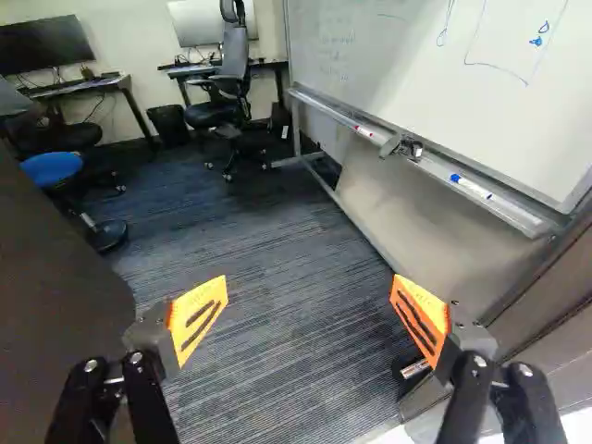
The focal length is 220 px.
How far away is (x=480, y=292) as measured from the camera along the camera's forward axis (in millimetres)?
816

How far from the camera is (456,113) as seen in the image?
0.62 m

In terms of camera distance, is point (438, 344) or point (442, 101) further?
point (442, 101)

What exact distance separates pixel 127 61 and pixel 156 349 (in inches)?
130.35

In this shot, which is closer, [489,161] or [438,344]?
[438,344]

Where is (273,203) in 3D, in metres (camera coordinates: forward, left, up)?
(1.742, 0.241, 0.225)

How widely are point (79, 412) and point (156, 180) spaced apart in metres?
2.46

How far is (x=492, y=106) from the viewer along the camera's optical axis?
1.740 ft

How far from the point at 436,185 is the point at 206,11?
9.214 feet

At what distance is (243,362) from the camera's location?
924 mm

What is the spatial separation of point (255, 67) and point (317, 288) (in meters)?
2.48

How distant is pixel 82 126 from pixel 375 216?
92.95 inches

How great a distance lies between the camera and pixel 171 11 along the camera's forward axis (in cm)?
204.8

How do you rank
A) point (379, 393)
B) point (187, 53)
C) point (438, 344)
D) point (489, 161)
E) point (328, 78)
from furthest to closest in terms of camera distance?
point (187, 53) → point (328, 78) → point (379, 393) → point (489, 161) → point (438, 344)

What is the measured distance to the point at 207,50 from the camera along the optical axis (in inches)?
94.40

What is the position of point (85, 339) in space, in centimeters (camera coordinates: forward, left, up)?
(70.9, 72.1, -35.5)

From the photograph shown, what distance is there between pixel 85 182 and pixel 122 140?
1037 mm

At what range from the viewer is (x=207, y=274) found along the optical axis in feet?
4.14

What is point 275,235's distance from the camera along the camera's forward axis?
1471mm

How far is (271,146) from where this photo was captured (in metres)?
2.58

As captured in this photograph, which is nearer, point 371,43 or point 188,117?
point 371,43

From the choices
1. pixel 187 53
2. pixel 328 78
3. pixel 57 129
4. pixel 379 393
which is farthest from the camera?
pixel 187 53

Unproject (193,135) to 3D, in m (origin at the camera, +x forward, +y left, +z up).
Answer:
(2.865, 1.437, 1.256)
